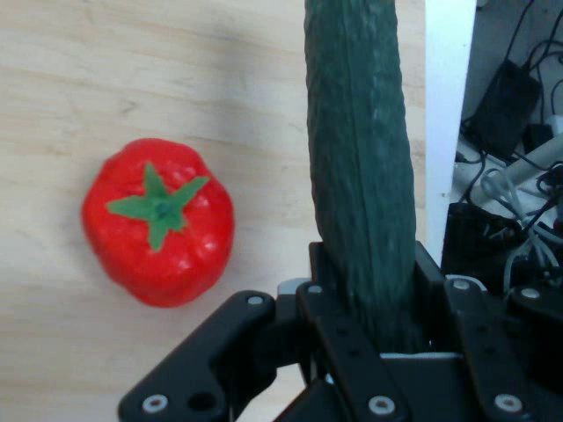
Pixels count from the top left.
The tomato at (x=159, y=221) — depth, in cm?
That's 23.9 cm.
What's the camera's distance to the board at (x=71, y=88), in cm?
Its depth is about 30.4 cm.
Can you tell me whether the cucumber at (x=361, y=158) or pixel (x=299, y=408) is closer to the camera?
Pixel (x=299, y=408).
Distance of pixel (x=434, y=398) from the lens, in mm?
I'd estimate 105 mm.
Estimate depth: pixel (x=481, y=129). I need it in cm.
Close to 125.1 cm.
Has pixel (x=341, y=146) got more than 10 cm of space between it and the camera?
Yes.
